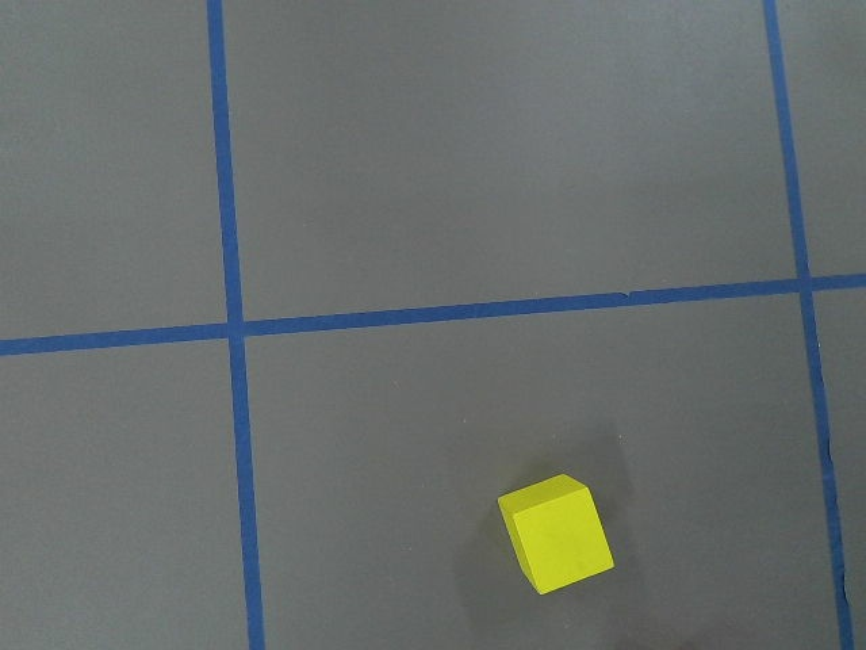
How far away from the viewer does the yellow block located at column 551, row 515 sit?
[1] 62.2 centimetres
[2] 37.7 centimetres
2

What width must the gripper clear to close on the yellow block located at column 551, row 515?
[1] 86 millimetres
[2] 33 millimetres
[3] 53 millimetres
3

